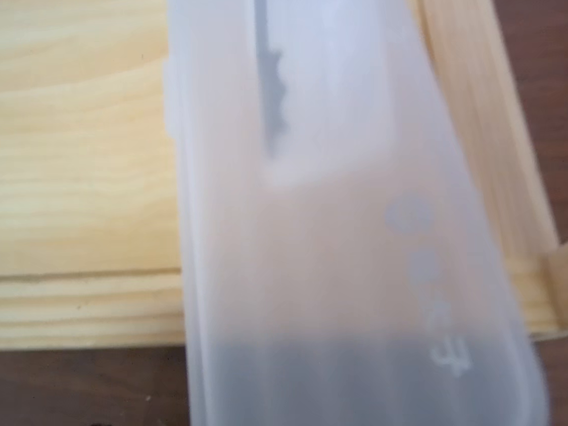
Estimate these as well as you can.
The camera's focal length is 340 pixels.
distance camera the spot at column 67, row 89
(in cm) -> Looks like 14.0 centimetres.
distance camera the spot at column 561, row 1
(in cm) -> Looks like 15.4 centimetres.
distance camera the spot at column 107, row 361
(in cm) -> Looks like 11.6 centimetres.
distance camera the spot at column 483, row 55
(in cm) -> Looks like 12.3 centimetres.
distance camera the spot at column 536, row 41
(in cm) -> Looks like 14.7 centimetres.
